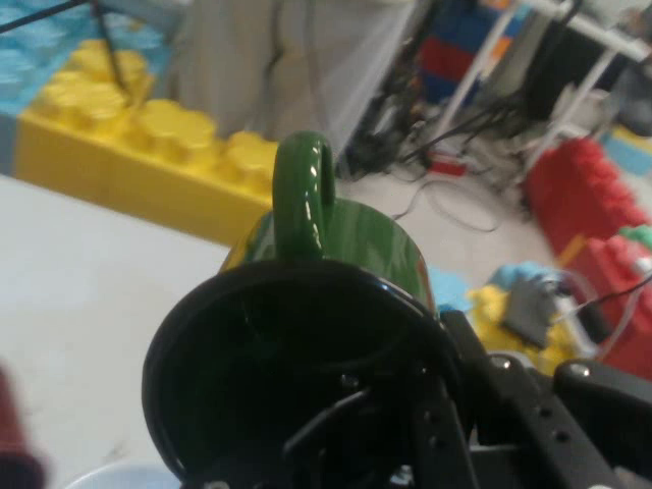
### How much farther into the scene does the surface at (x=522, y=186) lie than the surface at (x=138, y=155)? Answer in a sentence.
Along the viewing axis, the surface at (x=522, y=186) lies beyond the surface at (x=138, y=155) by 77.0 in.

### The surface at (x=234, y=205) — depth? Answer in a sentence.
The distance between the lens and the surface at (x=234, y=205) is 41.5 in.

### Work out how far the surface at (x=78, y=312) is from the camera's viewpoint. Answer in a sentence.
The surface at (x=78, y=312) has a depth from the camera of 24.2 in.

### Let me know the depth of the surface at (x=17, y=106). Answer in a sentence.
The image puts the surface at (x=17, y=106) at a depth of 37.8 in.

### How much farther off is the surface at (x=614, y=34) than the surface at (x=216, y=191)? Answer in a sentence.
The distance from the camera to the surface at (x=614, y=34) exceeds that to the surface at (x=216, y=191) by 48.6 in.

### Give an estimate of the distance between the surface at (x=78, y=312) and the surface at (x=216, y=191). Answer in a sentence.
A string stretched from the surface at (x=78, y=312) to the surface at (x=216, y=191) would measure 17.8 in.

